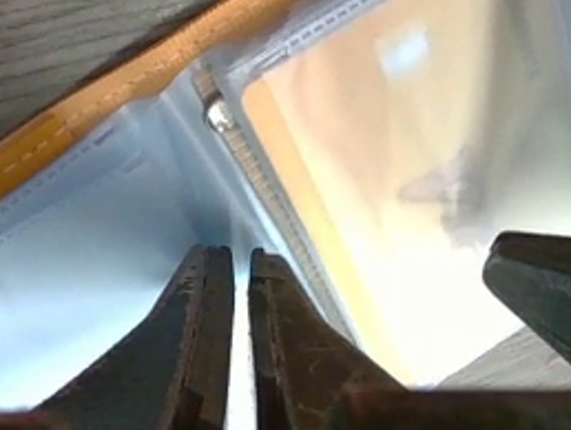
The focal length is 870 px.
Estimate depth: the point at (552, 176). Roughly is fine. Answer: 7 inches.
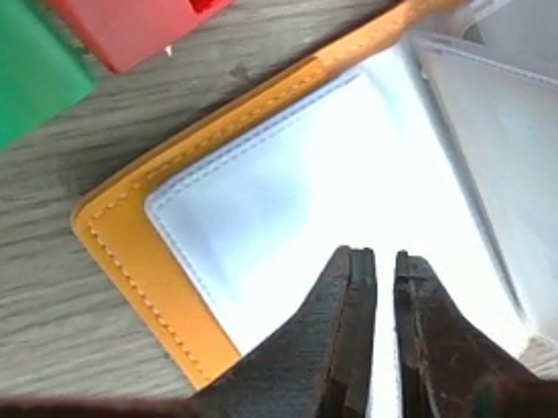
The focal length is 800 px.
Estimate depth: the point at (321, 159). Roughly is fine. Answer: 7 inches.
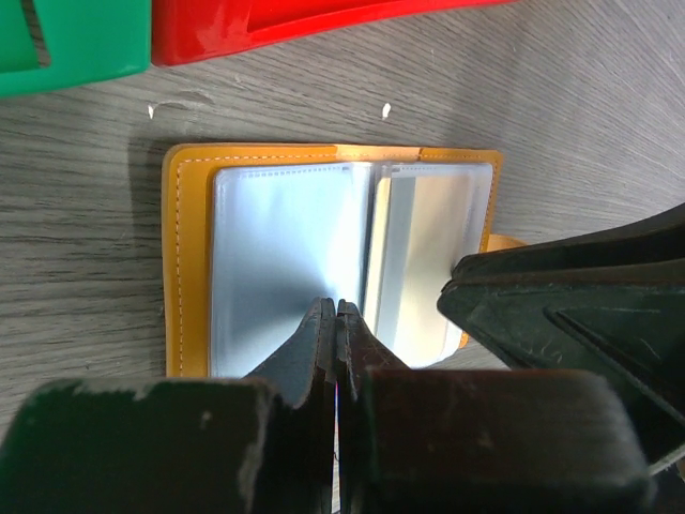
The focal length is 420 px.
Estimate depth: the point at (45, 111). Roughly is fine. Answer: 4 inches.
